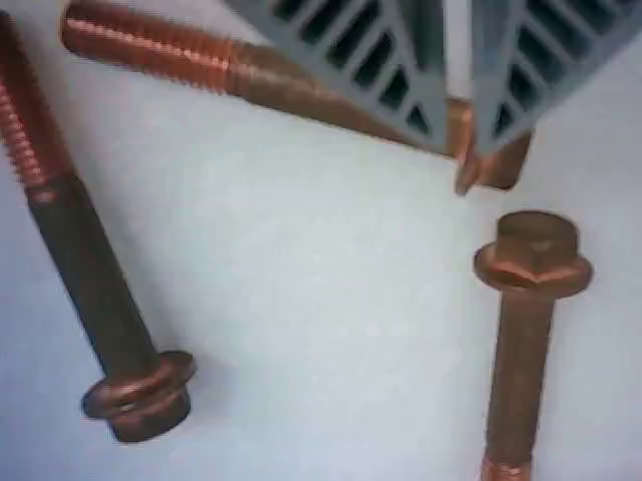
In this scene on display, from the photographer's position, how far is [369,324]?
0.20 meters

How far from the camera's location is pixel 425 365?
0.20m

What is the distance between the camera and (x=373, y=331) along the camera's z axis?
0.20 meters

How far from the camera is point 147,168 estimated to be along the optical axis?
19.5cm

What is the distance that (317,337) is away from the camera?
195 mm

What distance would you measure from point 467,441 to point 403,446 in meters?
0.03

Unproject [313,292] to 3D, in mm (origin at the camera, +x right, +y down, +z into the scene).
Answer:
(1, 25, 194)

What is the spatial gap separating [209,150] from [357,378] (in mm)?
116

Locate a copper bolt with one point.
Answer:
[252,75]

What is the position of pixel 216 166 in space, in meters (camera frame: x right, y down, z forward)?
(-0.040, -0.029, 0.194)

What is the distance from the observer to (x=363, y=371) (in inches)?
7.67

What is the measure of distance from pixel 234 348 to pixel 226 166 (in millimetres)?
78

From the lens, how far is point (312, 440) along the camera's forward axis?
19.5 cm

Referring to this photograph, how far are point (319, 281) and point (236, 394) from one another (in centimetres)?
6.1

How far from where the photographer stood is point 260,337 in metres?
0.20
